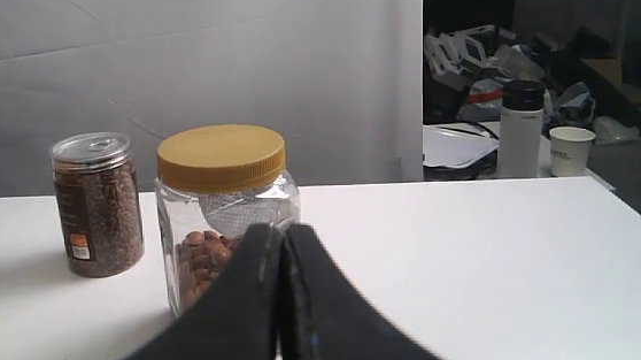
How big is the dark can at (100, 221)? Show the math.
Physical span ~ 13.8 cm
Edge pixels: (89, 133), (107, 276)
Span in pixels = sqrt((107 - 89)**2 + (276 - 133)**2) = 144 px
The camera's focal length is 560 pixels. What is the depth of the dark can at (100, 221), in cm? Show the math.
Distance = focal length * physical span / span in pixels = 560 * 13.8 / 144 = 53.7 cm
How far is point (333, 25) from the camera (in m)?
0.901
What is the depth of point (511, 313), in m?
0.467
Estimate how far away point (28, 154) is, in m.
0.952
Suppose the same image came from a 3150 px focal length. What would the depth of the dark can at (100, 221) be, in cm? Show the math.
Distance = focal length * physical span / span in pixels = 3150 * 13.8 / 144 = 301.9 cm
